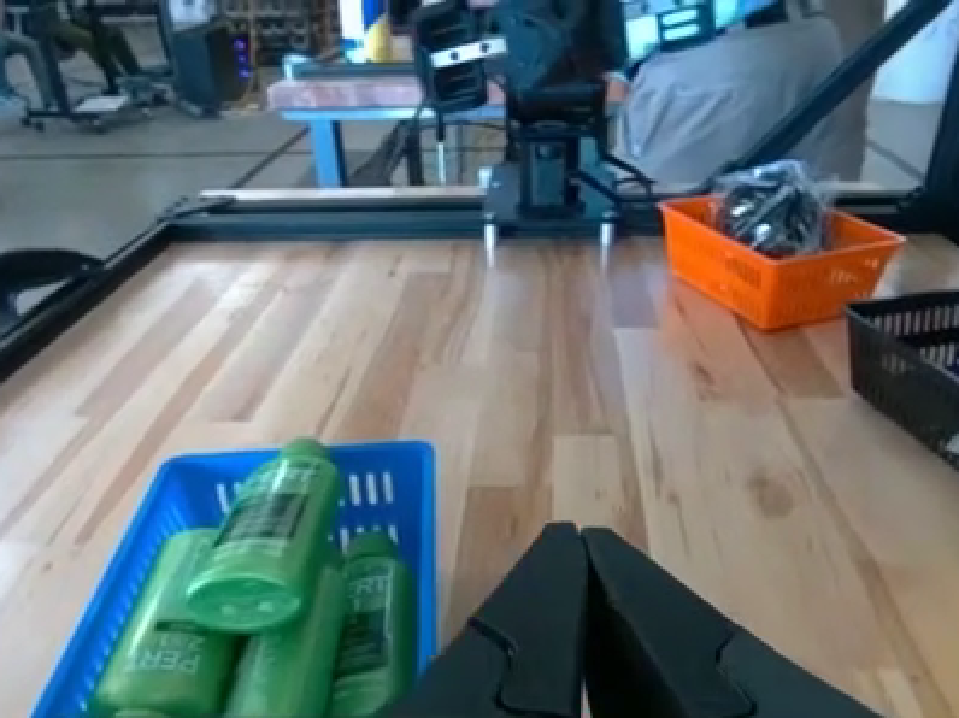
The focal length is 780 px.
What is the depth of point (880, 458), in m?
0.41
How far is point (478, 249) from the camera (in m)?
0.72
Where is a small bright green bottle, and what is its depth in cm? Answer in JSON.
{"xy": [162, 683], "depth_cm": 24.0}
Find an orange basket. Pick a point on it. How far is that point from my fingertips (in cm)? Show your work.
Where the fingertips would meet: at (581, 577), depth ~ 11.0 cm
Orange basket: at (784, 292), depth ~ 52.9 cm
Forward = object depth - fingertip depth = 52.9 - 11.0 = 41.9 cm
Right of the fingertips ~ 17.7 cm
Down from the fingertips ~ -12.0 cm
Total distance = sqrt(forward**2 + right**2 + down**2) = sqrt(41.9**2 + 17.7**2 + (-12.0)**2) = 47.0 cm
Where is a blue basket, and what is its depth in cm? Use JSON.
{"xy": [389, 468], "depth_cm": 33.6}
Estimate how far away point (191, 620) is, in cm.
25.8
